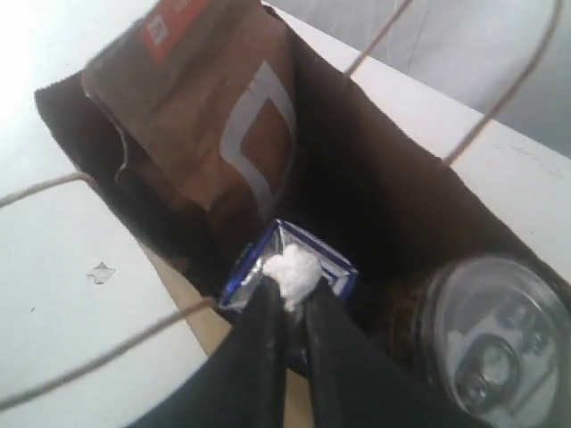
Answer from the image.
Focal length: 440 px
<question>At what distance from the camera does the surface at (x=515, y=104) appear? (Unit: meters)</question>
<answer>0.637 m</answer>
<question>please estimate depth for the surface at (x=514, y=230)
(Unit: meters)</question>
<answer>0.497 m</answer>
<question>How far back from the lens is the surface at (x=310, y=285)? (Unit: meters)</question>
<answer>0.110 m</answer>
<question>What is the depth value of the surface at (x=368, y=215)? (Unit: meters)</question>
<answer>0.298 m</answer>
<question>what depth is the surface at (x=468, y=358) at
(Unit: meters)</question>
<answer>0.160 m</answer>
<question>The surface at (x=235, y=59) is how far from the camera? (Unit: meters)</question>
<answer>0.217 m</answer>
<question>Between the surface at (x=514, y=230) and the surface at (x=365, y=394), how far is it? (Unit: meters)</question>
<answer>0.496 m</answer>
